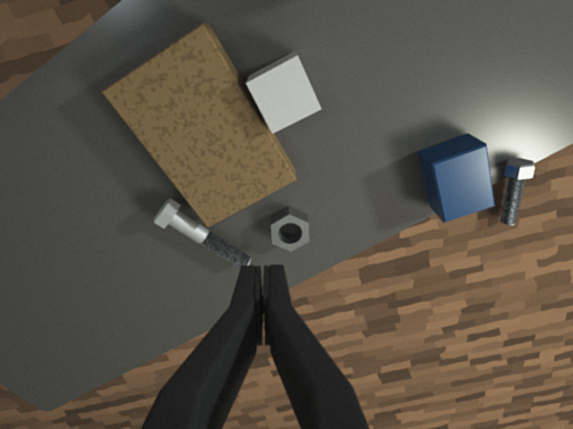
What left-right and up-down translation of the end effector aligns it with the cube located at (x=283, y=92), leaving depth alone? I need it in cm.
0.9 centimeters to the right, 4.6 centimeters up.
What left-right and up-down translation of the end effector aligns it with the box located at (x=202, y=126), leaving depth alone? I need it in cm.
3.6 centimeters to the left, 2.6 centimeters up.
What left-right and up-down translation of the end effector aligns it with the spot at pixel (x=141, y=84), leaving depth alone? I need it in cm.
6.6 centimeters to the left, 4.9 centimeters up.
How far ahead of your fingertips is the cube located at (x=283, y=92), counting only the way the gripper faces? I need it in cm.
About 10.1 centimeters.
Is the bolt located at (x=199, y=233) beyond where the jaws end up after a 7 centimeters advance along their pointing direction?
Yes.
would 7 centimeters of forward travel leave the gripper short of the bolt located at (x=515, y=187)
Yes.
